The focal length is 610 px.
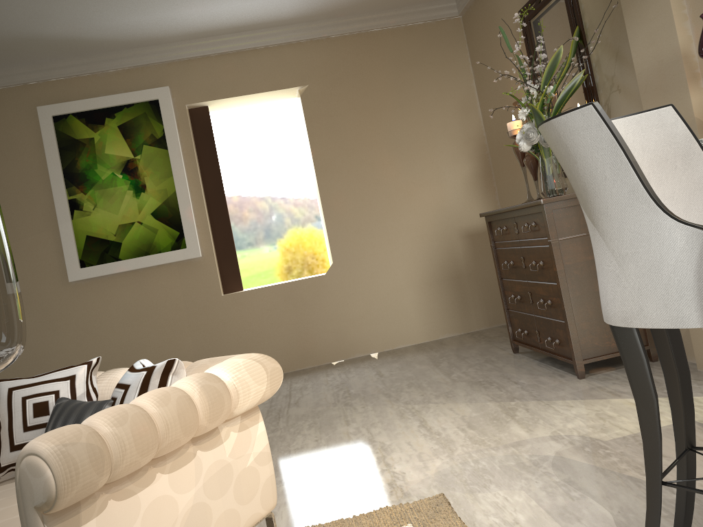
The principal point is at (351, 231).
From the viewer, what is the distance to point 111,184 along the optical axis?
4.06m

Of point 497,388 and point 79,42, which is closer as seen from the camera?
point 497,388

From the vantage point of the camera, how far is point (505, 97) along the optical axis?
396 centimetres

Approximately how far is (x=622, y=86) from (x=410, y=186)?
72.6 inches

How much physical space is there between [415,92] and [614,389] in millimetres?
2607

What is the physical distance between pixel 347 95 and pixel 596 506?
3.30 metres

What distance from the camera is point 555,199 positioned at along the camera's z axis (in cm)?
267

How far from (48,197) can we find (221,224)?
1.14 metres

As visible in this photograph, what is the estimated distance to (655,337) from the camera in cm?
128

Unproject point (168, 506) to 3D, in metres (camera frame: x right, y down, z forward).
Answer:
(-0.37, 0.56, 1.23)

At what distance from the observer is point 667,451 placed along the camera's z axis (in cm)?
178

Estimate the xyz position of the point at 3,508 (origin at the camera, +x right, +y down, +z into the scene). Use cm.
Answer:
(-76, 60, 132)

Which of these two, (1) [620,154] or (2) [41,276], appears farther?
(2) [41,276]

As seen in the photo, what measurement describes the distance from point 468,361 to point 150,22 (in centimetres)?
281

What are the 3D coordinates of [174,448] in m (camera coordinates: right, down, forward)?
(-0.36, 0.44, 1.24)

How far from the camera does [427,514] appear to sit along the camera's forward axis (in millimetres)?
1661

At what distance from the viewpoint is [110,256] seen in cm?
404

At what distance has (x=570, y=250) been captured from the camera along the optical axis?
2.69 meters

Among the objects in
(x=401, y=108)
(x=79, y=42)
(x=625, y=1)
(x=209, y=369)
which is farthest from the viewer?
(x=401, y=108)

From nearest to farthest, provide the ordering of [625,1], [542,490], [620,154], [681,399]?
[620,154] → [681,399] → [542,490] → [625,1]

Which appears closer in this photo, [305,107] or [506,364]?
[506,364]

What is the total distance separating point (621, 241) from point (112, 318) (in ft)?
12.1

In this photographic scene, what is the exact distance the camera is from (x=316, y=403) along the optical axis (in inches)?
124
